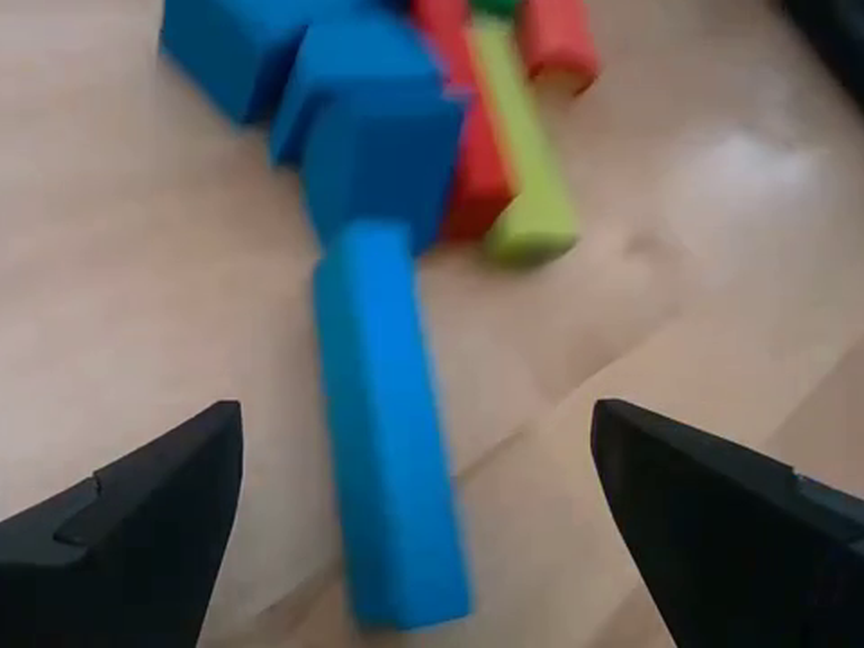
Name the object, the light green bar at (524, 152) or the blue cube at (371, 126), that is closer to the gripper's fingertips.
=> blue cube
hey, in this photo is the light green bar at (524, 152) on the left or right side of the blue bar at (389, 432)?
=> right
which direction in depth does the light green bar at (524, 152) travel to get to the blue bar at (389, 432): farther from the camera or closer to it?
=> closer
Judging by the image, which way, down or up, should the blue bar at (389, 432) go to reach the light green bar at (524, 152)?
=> up
